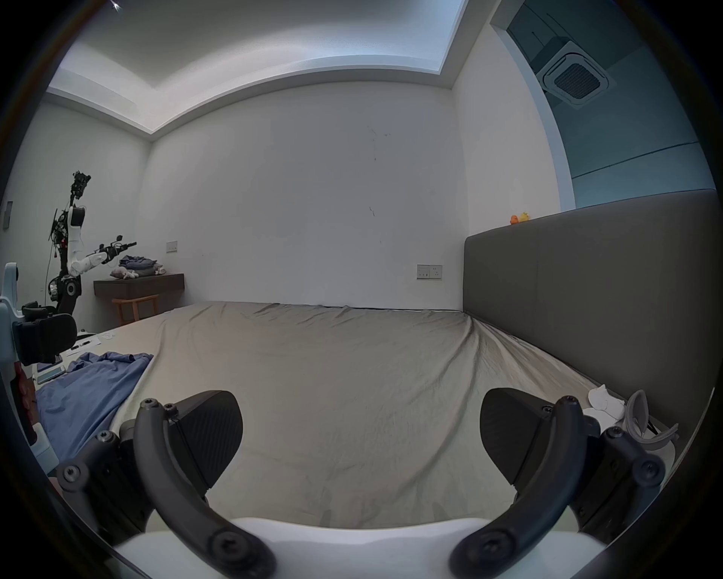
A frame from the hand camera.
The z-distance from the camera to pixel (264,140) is 1.31 m.
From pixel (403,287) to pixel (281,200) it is 1.05 m.
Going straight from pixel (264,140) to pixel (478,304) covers 1.94 m.
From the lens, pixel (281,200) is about 1.37 m away.
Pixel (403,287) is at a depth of 1.42 m.
